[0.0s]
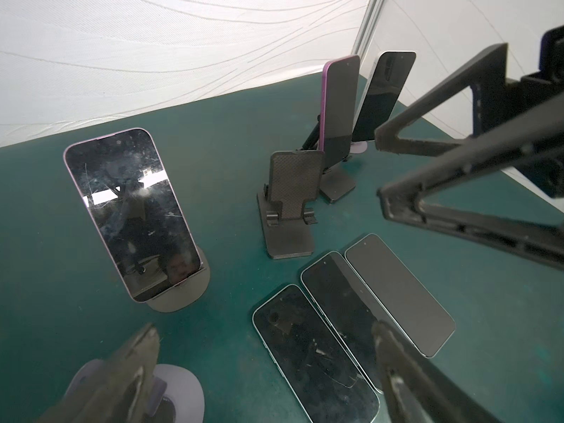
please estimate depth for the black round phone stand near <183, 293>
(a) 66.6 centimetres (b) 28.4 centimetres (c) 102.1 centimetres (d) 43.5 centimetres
b
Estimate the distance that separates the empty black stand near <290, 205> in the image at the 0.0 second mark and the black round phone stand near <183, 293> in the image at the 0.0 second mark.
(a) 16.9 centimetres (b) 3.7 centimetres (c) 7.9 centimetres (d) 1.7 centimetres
a
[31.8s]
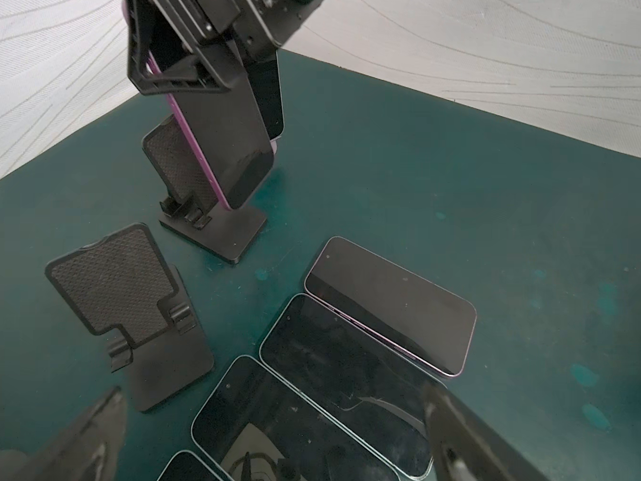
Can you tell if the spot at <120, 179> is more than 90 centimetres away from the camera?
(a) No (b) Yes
a
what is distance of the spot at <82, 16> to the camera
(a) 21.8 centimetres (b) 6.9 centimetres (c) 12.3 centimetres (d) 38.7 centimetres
d
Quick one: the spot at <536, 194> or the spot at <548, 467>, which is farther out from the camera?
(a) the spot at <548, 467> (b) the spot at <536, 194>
b
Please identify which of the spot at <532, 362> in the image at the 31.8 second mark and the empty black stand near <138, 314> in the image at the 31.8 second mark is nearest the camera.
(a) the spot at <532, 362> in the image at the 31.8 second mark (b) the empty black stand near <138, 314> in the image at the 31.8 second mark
b
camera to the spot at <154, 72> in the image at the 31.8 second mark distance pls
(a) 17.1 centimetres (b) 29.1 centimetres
a
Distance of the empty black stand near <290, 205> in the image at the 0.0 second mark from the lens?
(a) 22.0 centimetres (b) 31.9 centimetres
b
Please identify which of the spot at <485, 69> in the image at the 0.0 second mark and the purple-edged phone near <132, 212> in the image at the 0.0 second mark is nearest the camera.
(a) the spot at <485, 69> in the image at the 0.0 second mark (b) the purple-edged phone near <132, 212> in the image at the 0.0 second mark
a
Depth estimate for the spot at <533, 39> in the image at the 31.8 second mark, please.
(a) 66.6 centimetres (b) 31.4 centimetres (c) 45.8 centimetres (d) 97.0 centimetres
c
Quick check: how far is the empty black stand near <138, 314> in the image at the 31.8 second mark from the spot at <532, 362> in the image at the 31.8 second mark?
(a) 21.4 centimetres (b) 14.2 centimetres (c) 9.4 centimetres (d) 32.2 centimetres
d
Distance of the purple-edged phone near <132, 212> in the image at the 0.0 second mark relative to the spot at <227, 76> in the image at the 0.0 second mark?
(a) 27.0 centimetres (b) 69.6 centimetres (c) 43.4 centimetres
c
